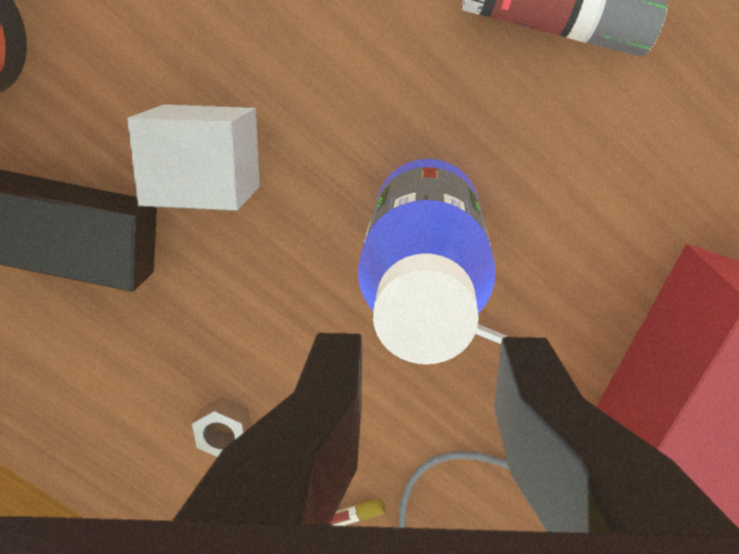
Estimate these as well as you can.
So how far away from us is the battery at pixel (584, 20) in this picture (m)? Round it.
about 0.23 m
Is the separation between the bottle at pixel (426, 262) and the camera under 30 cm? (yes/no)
yes
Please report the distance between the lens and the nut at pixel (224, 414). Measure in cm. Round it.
about 32 cm
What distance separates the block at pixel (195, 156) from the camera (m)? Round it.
about 0.24 m
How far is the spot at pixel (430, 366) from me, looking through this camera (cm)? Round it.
about 31 cm
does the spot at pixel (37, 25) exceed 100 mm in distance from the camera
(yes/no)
yes
